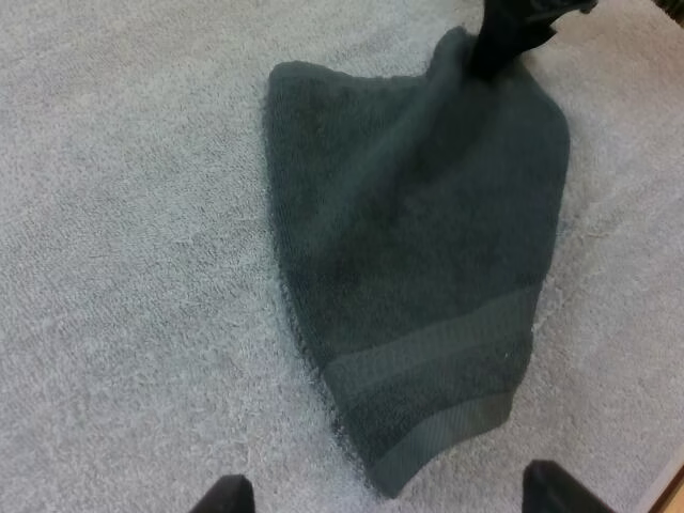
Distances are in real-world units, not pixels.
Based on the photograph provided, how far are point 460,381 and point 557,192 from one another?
151 mm

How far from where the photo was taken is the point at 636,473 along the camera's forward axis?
0.346m

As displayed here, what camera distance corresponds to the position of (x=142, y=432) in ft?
1.055

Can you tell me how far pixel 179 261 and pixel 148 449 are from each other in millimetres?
104

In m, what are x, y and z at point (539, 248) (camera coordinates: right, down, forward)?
(0.114, -0.012, 0.404)

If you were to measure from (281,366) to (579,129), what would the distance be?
10.40 inches

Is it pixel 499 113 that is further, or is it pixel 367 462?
pixel 499 113

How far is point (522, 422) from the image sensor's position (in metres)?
0.349

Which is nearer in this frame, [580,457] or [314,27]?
[580,457]

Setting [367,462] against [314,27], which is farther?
[314,27]

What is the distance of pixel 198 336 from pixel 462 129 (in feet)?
0.726

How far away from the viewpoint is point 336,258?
0.377m

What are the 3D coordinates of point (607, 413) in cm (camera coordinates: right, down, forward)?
(13.8, 7.9, 35.9)

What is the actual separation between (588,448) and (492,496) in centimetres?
6.1

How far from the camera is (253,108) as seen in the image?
1.381 ft

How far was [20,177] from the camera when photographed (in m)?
0.378

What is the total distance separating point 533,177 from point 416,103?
0.303 feet

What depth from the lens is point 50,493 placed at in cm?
30.4

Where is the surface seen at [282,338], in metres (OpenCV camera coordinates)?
(-0.039, 0.038, 0.353)

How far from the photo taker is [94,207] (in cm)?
37.5

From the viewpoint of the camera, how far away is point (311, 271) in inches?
14.61
